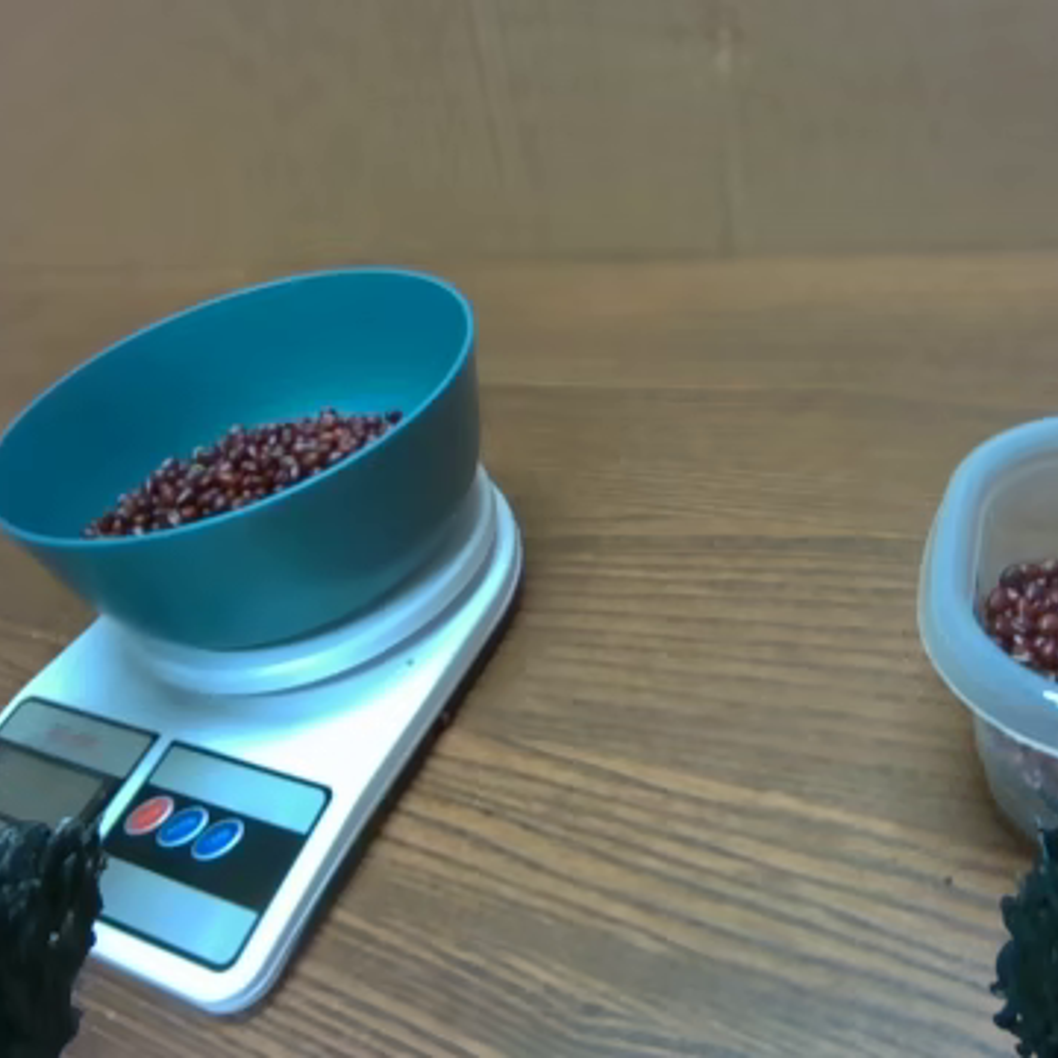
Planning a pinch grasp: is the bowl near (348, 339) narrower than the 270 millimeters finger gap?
yes
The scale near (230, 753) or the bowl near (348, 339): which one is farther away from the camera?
the bowl
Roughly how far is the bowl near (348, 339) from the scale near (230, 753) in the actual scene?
~171 millimeters
